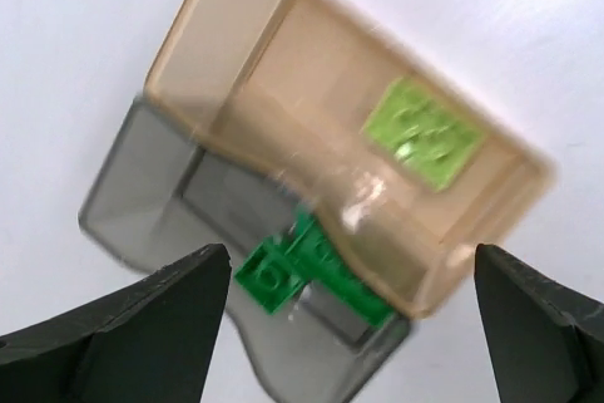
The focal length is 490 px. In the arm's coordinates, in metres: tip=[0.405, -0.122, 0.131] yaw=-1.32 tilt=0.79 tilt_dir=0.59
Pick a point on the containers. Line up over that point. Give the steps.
Containers: pixel (213, 44)
Where the gripper would land: (425, 200)
Offset right in the image: about -0.095 m
Offset up in the image: about 0.078 m
Image right, in the arm's axes = (cos(yaw), sin(yaw)) = (cos(-1.32), sin(-1.32)) = (0.248, -0.969)
Image up, in the arm's axes = (-sin(yaw), cos(yaw)) = (0.969, 0.248)
Move = offset right * image right + offset up * image up = -0.095 * (0.248, -0.969) + 0.078 * (0.969, 0.248) = (0.052, 0.111) m
Target = tip + move = (0.405, -0.122) + (0.052, 0.111) = (0.457, -0.011) m
Distance to move = sqrt(0.052^2 + 0.111^2) = 0.123 m
Lined up already (within 0.02 m)? 0.123 >= 0.02, so no
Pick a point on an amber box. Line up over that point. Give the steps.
Amber box: pixel (338, 57)
Where the gripper would land: (425, 200)
Offset right in the image: about -0.045 m
Offset up in the image: about 0.074 m
Image right, in the arm's axes = (cos(yaw), sin(yaw)) = (cos(-1.32), sin(-1.32)) = (0.248, -0.969)
Image up, in the arm's axes = (-sin(yaw), cos(yaw)) = (0.969, 0.248)
Move = offset right * image right + offset up * image up = -0.045 * (0.248, -0.969) + 0.074 * (0.969, 0.248) = (0.061, 0.062) m
Target = tip + move = (0.405, -0.122) + (0.061, 0.062) = (0.466, -0.060) m
Distance to move = sqrt(0.061^2 + 0.062^2) = 0.087 m
Lined up already (within 0.02 m)? 0.087 >= 0.02, so no
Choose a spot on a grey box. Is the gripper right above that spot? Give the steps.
Grey box: pixel (138, 195)
Where the gripper would land: (425, 200)
Offset right in the image: about -0.149 m
Offset up in the image: about 0.003 m
Image right, in the arm's axes = (cos(yaw), sin(yaw)) = (cos(-1.32), sin(-1.32)) = (0.248, -0.969)
Image up, in the arm's axes = (-sin(yaw), cos(yaw)) = (0.969, 0.248)
Move = offset right * image right + offset up * image up = -0.149 * (0.248, -0.969) + 0.003 * (0.969, 0.248) = (-0.034, 0.145) m
Target = tip + move = (0.405, -0.122) + (-0.034, 0.145) = (0.371, 0.023) m
Distance to move = sqrt((-0.034)^2 + 0.145^2) = 0.149 m
Lined up (within 0.02 m)? 0.149 >= 0.02, so no
